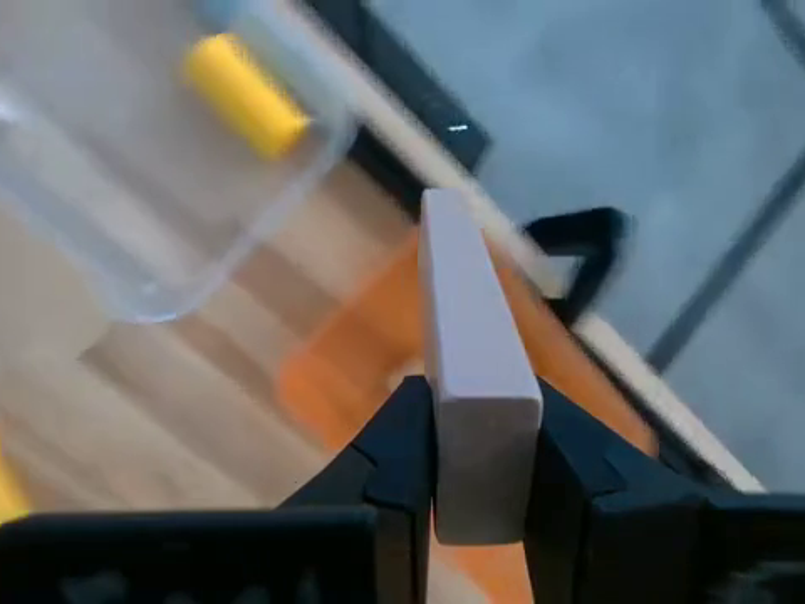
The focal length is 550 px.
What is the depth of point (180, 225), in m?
0.303
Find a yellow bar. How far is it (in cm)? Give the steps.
Position in the image: (233, 86)
Endpoints: (222, 116), (266, 75)
Apparent size = √((266 − 222)² + (116 − 75)²) = 60 px
Real size ≈ 3.2 cm
Distance = focal length × real size ÷ apparent size = 550 × 3.2 ÷ 60 = 29.3 cm
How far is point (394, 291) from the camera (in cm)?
33.6
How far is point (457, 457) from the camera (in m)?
0.082
